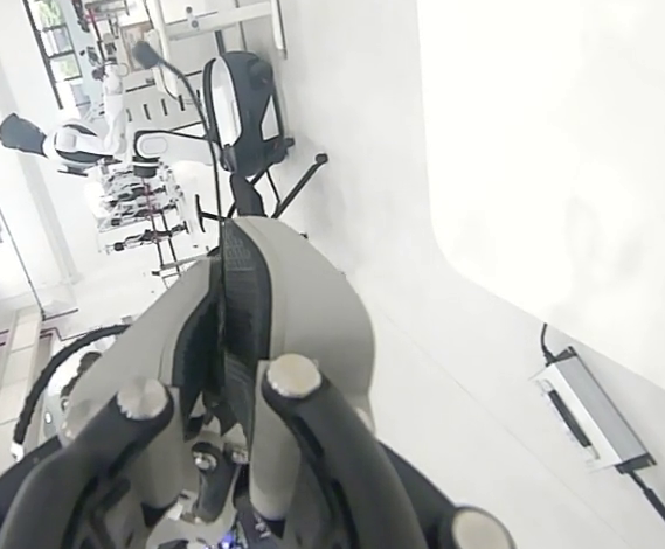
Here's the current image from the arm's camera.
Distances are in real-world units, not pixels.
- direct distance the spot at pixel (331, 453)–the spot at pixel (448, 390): 211.5 centimeters
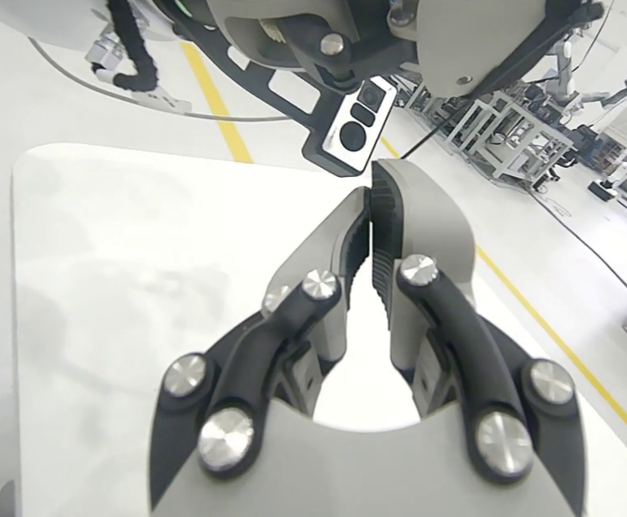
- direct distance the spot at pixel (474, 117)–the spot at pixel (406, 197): 450.9 centimeters
